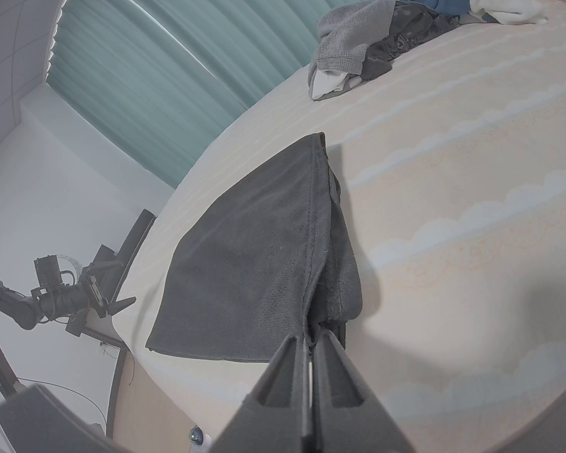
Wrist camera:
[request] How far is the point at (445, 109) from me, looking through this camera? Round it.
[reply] 12 cm.
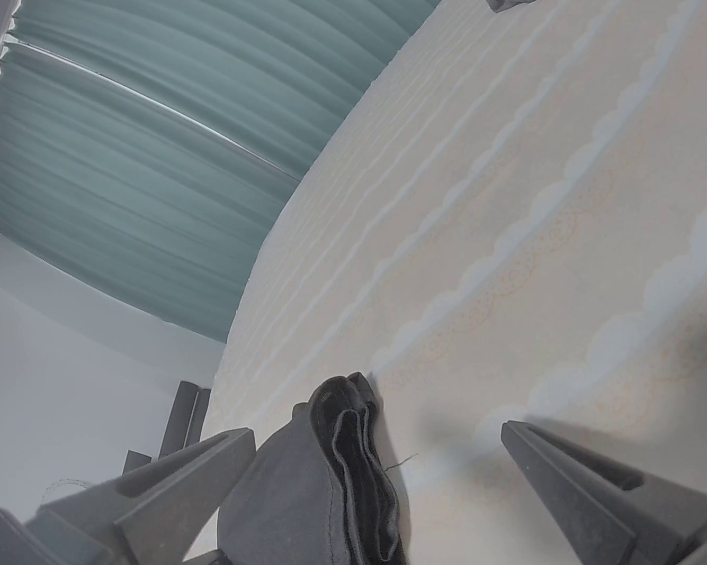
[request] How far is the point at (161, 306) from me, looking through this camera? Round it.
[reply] 201 cm.
